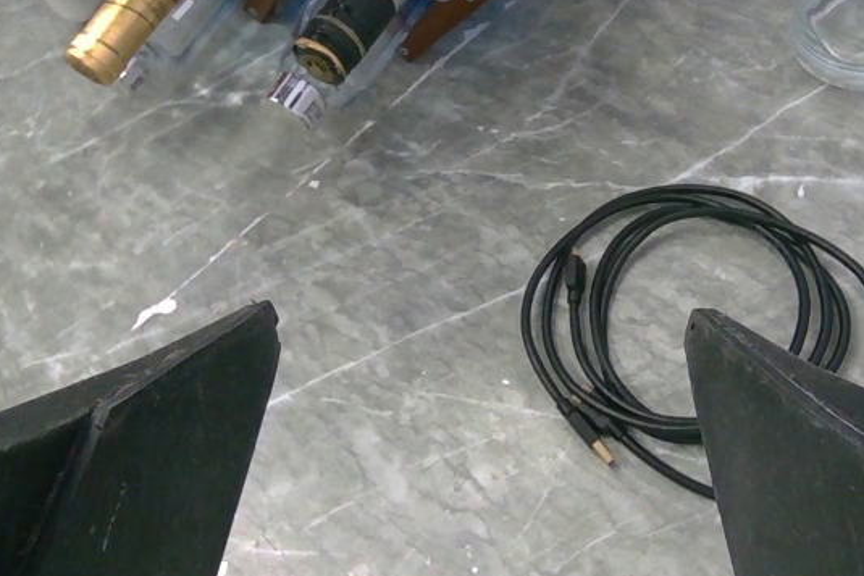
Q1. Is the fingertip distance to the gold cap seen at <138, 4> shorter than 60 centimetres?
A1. Yes.

